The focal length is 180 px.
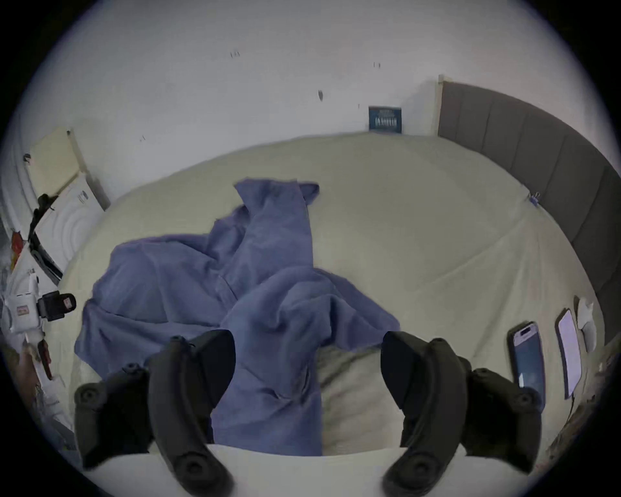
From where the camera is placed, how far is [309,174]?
1.344 feet

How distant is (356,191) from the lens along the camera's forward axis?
13.09 inches

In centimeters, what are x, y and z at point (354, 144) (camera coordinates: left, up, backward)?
(-15.1, 35.9, -55.6)

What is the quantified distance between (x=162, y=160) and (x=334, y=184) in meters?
1.01

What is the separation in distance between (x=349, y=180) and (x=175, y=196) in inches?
21.01

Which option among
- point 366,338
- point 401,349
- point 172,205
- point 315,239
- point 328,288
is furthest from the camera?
point 172,205

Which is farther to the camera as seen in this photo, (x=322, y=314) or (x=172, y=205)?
(x=172, y=205)

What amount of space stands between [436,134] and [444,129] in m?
0.09

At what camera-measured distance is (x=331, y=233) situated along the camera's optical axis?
26.3cm

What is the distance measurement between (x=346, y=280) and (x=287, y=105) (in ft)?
2.67

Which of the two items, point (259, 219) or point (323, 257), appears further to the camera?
point (259, 219)

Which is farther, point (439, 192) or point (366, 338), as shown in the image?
point (439, 192)

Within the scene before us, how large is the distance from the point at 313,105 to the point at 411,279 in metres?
0.82

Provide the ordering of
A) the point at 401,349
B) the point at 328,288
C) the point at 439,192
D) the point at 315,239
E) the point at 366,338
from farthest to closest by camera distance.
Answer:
the point at 439,192 > the point at 315,239 > the point at 328,288 > the point at 366,338 > the point at 401,349

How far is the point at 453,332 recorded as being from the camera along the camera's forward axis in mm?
145

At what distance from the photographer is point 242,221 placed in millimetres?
288

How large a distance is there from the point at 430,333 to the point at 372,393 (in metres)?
0.09

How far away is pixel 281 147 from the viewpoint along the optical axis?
639mm

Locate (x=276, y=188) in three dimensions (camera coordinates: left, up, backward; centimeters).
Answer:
(5.9, 10.4, -30.5)

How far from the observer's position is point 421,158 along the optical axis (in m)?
0.43

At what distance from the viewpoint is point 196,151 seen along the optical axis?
2.424 ft

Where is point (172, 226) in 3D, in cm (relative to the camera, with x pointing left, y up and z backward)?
(31.7, 5.0, -34.3)

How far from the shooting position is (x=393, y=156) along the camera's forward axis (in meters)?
0.45
